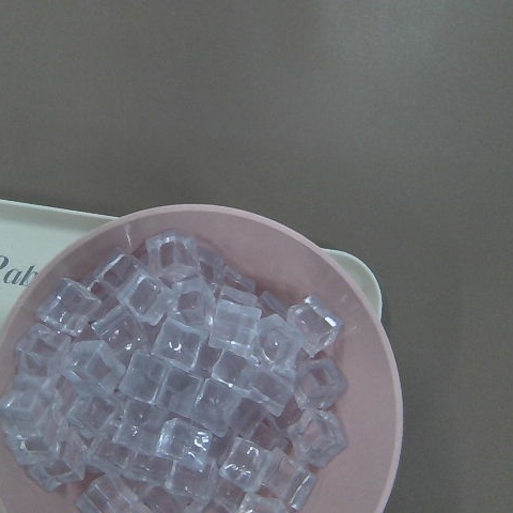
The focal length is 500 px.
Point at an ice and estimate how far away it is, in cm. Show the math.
Pixel: (320, 326)
Edge pixels: (302, 302), (329, 345)
Apparent span = sqrt((329 - 302)**2 + (345 - 302)**2) = 51 px
True span ~ 2.8 cm
Depth = focal length * true span / apparent span = 500 * 2.8 / 51 = 27.5 cm
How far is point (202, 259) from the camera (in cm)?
28.2
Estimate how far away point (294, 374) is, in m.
0.28
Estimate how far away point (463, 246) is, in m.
0.35
